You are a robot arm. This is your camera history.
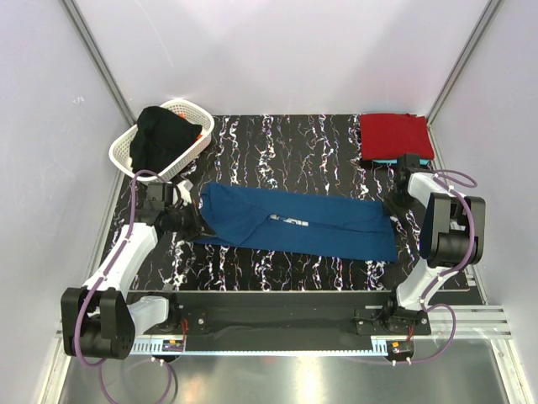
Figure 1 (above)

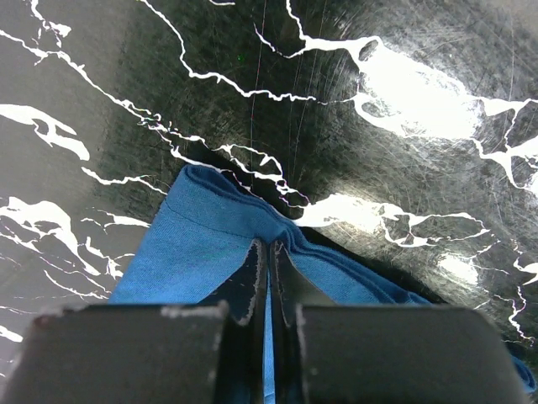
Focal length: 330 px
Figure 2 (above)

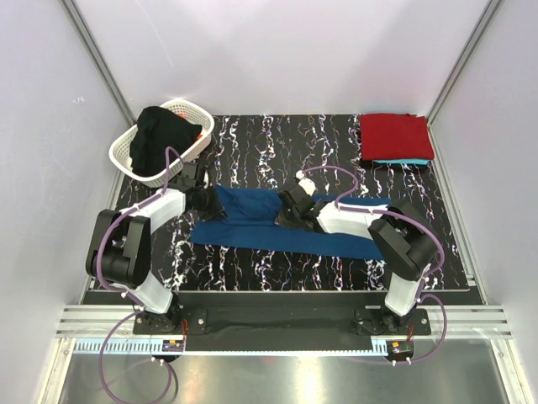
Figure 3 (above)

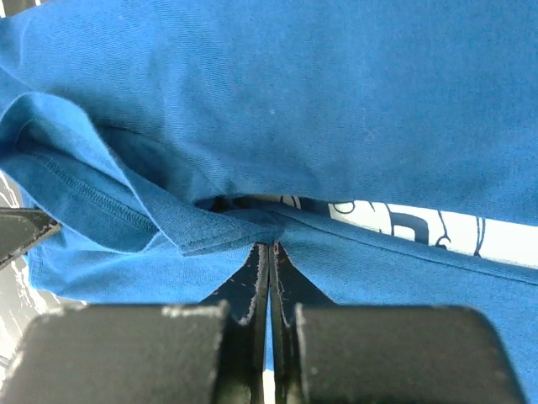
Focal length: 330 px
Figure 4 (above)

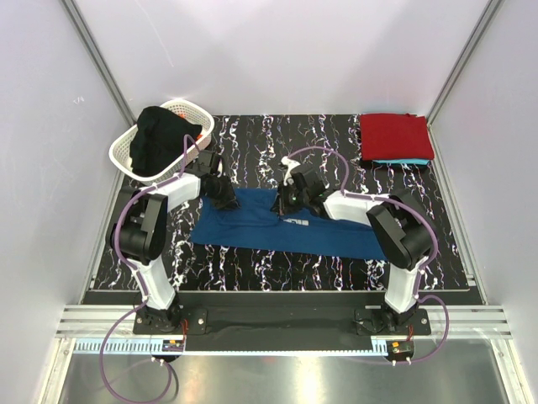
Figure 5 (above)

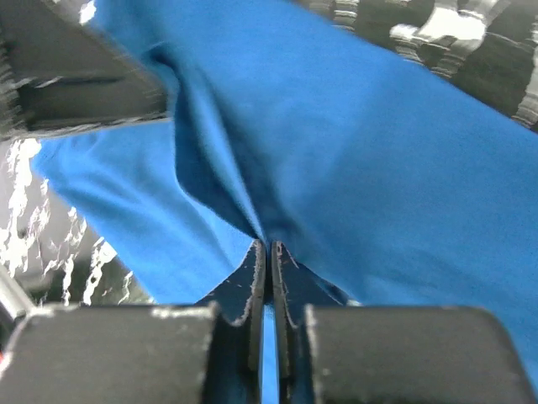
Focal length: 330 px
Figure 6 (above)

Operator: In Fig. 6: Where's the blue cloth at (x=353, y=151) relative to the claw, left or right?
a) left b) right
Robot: b
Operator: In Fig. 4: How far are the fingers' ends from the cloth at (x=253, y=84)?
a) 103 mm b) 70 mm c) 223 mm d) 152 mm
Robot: b
